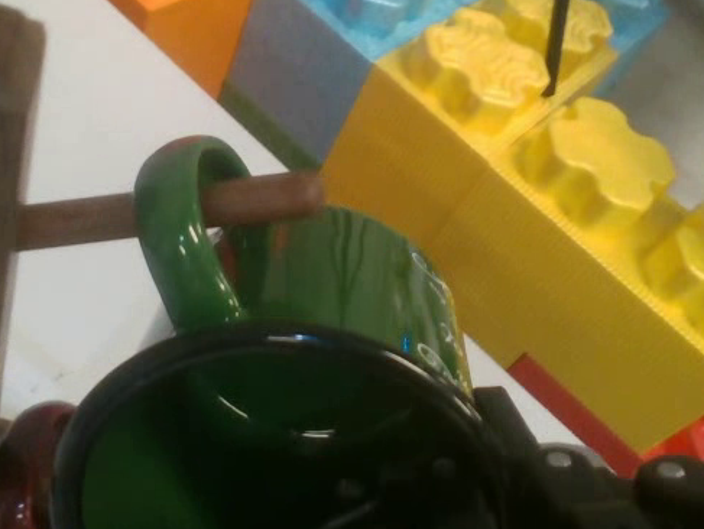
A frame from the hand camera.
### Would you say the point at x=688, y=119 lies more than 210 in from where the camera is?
nope

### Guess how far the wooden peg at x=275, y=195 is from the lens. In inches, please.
6.6 in

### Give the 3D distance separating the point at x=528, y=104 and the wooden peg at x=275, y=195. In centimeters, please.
81.5 cm

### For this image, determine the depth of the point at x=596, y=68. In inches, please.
42.5 in

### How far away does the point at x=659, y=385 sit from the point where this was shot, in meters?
0.874 m

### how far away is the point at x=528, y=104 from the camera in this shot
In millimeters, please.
943 mm

